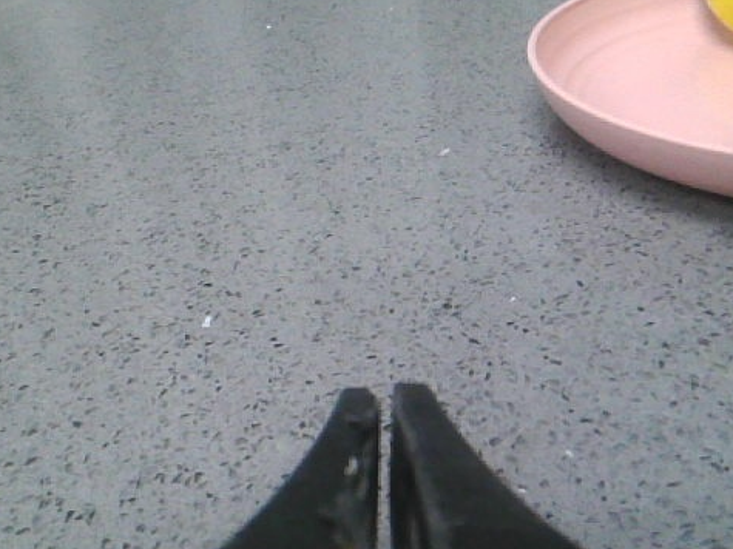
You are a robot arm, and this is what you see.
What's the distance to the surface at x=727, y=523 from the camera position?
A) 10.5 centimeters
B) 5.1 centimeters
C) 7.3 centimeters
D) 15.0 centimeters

D) 15.0 centimeters

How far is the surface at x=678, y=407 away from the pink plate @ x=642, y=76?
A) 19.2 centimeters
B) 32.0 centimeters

A) 19.2 centimeters

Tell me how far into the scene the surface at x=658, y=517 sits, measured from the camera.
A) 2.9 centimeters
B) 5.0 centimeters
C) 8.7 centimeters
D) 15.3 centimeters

D) 15.3 centimeters

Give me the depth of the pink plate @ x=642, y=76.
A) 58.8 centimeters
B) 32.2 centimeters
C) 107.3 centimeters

B) 32.2 centimeters

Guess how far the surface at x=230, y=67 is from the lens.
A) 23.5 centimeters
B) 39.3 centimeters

B) 39.3 centimeters

